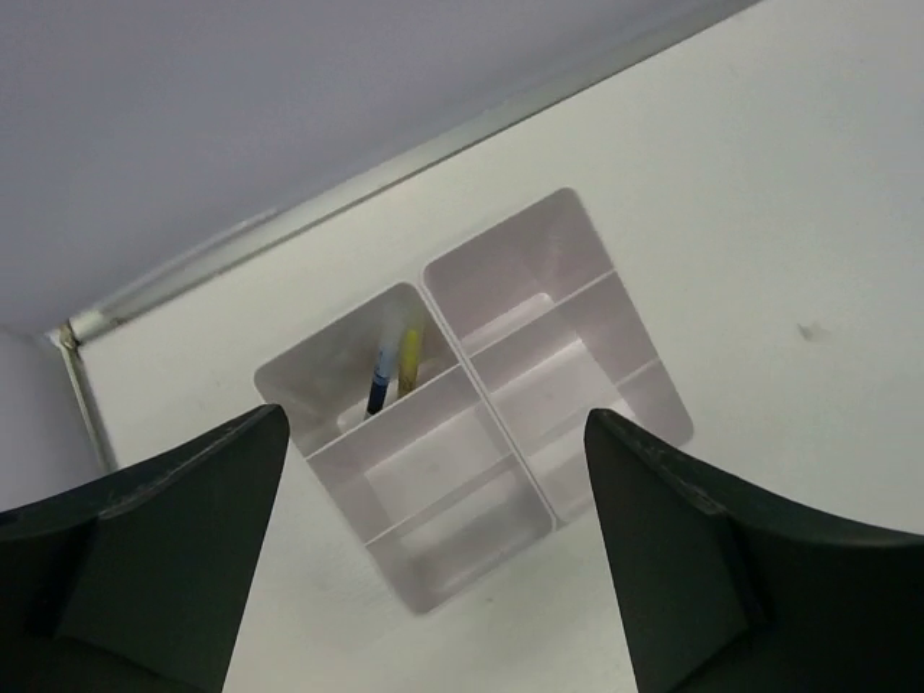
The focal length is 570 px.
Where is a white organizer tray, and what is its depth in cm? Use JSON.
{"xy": [467, 469], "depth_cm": 38.2}
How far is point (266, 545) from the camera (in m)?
0.387
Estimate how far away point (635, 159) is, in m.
0.434
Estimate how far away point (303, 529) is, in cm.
38.7
